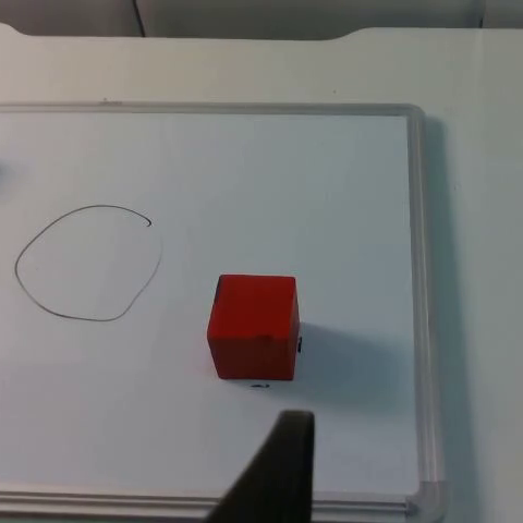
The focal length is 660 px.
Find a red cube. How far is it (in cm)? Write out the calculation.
Pixel: (255, 320)
Edge pixels: (252, 378), (254, 275)
Size in pixels = √((254 − 252)² + (378 − 275)²) = 103 px
Physical size ≈ 6.6 cm
Depth = focal length × physical size ÷ size in pixels = 660 × 6.6 ÷ 103 = 42.3 cm
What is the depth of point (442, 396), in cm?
42.9
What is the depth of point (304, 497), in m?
0.096
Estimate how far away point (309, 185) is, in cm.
55.8
